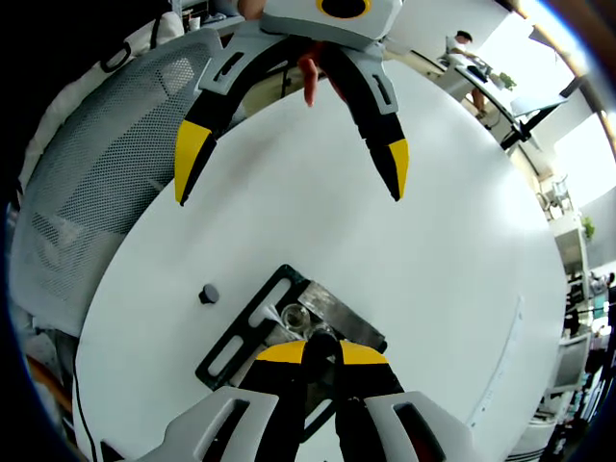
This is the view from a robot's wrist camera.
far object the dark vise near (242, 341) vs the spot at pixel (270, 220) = spot at pixel (270, 220)
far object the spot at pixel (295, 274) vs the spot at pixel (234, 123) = spot at pixel (234, 123)
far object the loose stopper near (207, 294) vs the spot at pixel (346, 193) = spot at pixel (346, 193)
